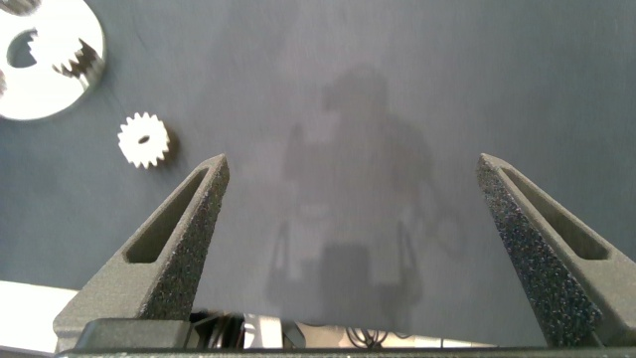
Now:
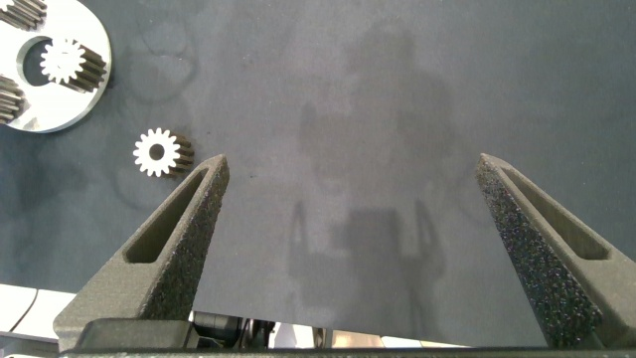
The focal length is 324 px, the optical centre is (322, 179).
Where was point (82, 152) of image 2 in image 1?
[63, 139]
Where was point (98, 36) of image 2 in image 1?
[92, 29]
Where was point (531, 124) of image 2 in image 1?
[500, 135]
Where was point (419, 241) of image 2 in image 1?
[397, 239]
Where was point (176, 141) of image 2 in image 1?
[163, 128]
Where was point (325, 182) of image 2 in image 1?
[308, 179]
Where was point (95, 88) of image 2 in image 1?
[84, 76]
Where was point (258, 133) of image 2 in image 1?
[246, 130]
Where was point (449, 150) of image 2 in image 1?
[427, 155]
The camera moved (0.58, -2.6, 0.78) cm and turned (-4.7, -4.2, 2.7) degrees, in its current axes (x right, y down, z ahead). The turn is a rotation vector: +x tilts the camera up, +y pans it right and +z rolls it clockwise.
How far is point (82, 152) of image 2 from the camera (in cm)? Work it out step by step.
Same point in image 1: (63, 139)
Lens distortion: small
With the camera's turn undone = (63, 139) rotated by (4.7, 4.2, -2.7) degrees = (95, 126)
Parallax in y = 126 - 152 = -26 px
Pixels from centre = 126 - 179 = -53 px
Depth = (focal length * move down - pixels from centre * move ahead) / parallax = (324 * (-2.6) - (-53) * 0.78) / (-26) = (-842.4 - (-41.34)) / (-26) = -801.06 / (-26) = 30.8 cm
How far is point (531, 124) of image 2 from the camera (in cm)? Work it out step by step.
Same point in image 1: (500, 135)
Lens distortion: small
With the camera's turn undone = (500, 135) rotated by (4.7, 4.2, -2.7) degrees = (532, 95)
Parallax in y = 95 - 124 = -29 px
Pixels from centre = 95 - 179 = -84 px
Depth = (focal length * move down - pixels from centre * move ahead) / parallax = (324 * (-2.6) - (-84) * 0.78) / (-29) = (-842.4 - (-65.52)) / (-29) = -776.88 / (-29) = 26.8 cm
